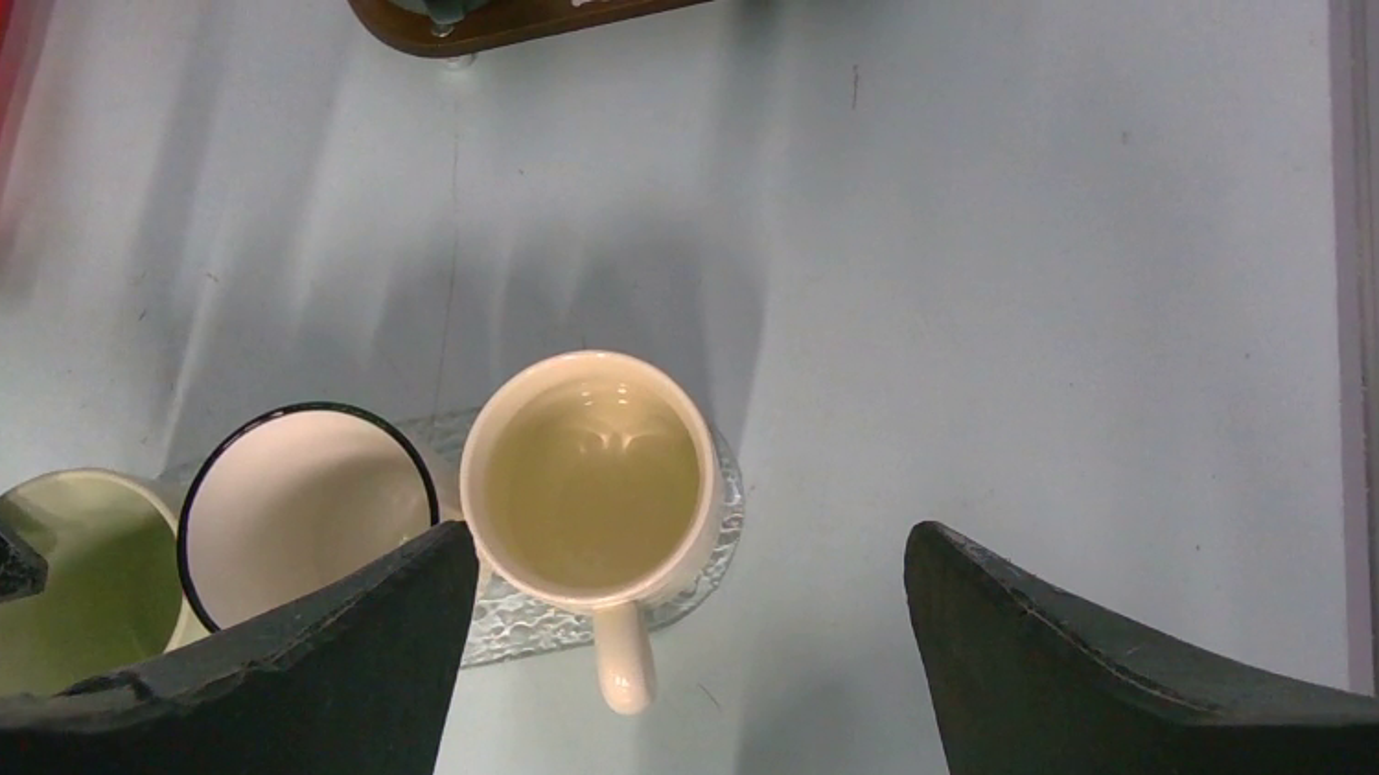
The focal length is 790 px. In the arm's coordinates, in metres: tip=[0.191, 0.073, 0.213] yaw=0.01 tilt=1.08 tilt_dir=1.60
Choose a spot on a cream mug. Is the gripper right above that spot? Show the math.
Cream mug: at (588, 459)
Spot straight below the gripper: (704, 567)
Error right in the image ~ -0.053 m
Error up in the image ~ 0.050 m
Image right, in the arm's axes = (cos(yaw), sin(yaw)) = (cos(0.01), sin(0.01)) = (1.000, 0.010)
Image up, in the arm's axes = (-sin(yaw), cos(yaw)) = (-0.010, 1.000)
Move = error right * image right + error up * image up = -0.053 * (1.000, 0.010) + 0.050 * (-0.010, 1.000) = (-0.053, 0.049) m
New position = tip + move = (0.191, 0.073) + (-0.053, 0.049) = (0.138, 0.122) m
Distance to move = sqrt((-0.053)**2 + 0.049**2) = 0.072 m
Lined up (within 0.02 m)? 0.072 >= 0.02, so no
